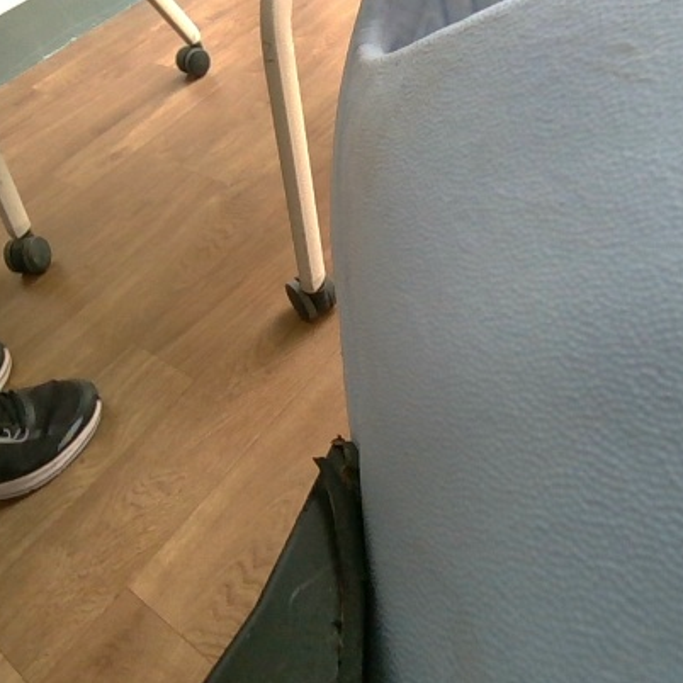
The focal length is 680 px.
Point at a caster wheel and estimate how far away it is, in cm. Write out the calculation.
Pixel: (29, 250)
Edges: (8, 263), (49, 248)
Size in the image = √((49 − 8)² + (263 − 248)²) = 44 px
Actual size ≈ 5.4 cm
Depth = focal length × actual size / size in the image = 680 × 5.4 / 44 = 83.5 cm
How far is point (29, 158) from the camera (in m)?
1.142
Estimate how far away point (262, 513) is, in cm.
60.7
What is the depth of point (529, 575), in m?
0.063
